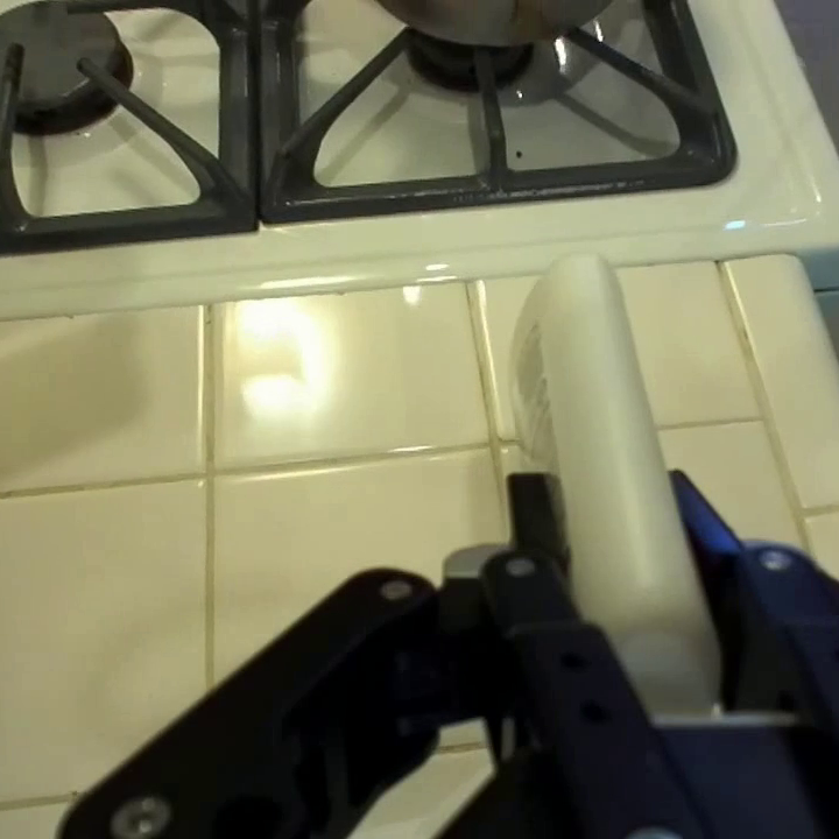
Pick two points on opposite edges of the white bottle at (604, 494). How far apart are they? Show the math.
Physical size ~ 2.0 cm
Opposite edges: (560, 507), (669, 477)
Apparent size = sqrt((669 - 560)**2 + (507 - 477)**2) = 113 px
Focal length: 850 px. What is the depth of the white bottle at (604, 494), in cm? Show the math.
Distance = focal length * physical size / apparent size = 850 * 2.0 / 113 = 15.0 cm
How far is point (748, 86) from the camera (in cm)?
44.3
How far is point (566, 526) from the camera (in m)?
0.15
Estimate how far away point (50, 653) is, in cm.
30.5
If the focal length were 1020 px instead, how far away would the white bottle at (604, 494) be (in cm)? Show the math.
Distance = focal length * physical size / apparent size = 1020 * 2.0 / 113 = 18.1 cm
